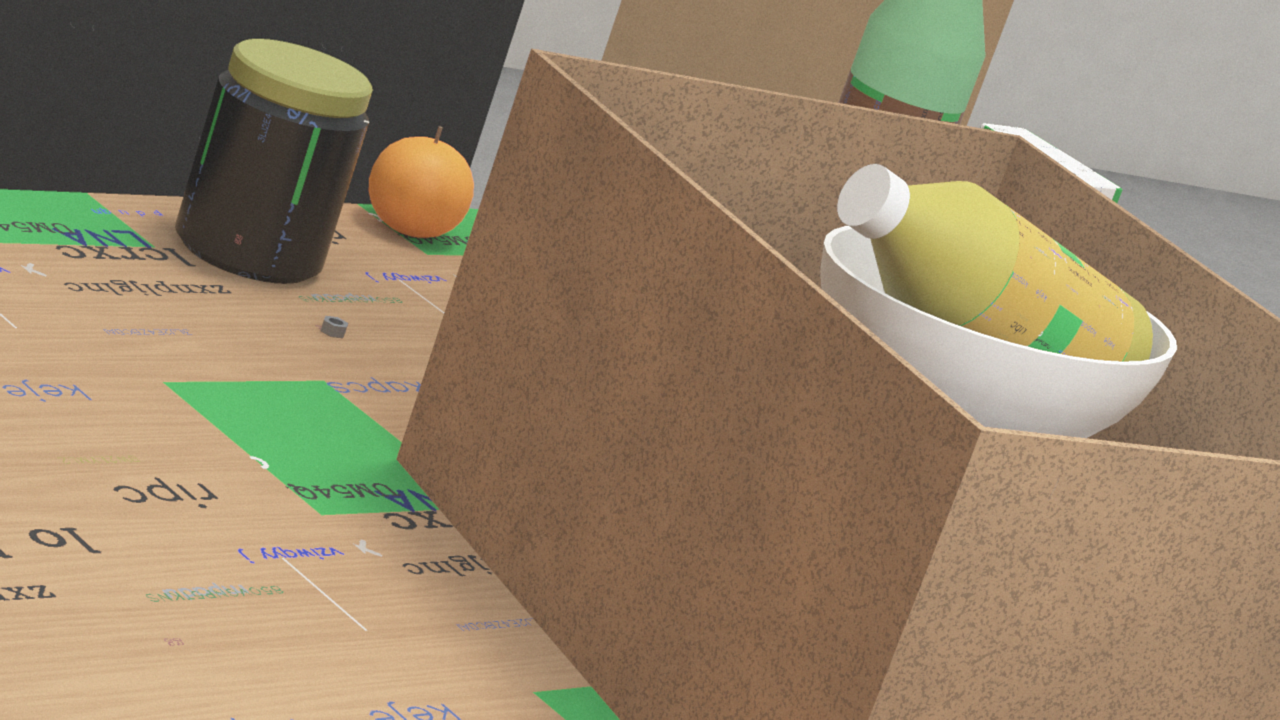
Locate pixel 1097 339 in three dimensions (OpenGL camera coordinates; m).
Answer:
(0.208, 0.009, -1.489)

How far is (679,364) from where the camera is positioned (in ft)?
4.663

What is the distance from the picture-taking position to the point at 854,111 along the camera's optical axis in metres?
1.655

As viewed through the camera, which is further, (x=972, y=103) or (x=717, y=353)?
(x=972, y=103)

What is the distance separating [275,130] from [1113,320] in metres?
0.501

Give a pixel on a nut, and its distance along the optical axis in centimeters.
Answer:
[334,327], 175.2 centimeters

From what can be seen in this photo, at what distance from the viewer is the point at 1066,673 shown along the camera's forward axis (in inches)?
52.14

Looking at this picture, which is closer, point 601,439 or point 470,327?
point 601,439

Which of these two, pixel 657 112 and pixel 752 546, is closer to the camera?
pixel 752 546

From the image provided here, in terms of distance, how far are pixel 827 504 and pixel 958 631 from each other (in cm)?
7.7

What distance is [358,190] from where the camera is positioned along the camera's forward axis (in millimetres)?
2361

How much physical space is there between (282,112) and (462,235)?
0.249 m

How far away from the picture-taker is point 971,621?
128.6 cm

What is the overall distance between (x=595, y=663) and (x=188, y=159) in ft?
2.901

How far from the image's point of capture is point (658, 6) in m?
3.315

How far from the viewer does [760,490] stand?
1.361m

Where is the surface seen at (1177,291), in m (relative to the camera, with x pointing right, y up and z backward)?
(0.262, 0.033, -1.598)

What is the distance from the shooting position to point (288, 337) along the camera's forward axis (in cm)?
173.2
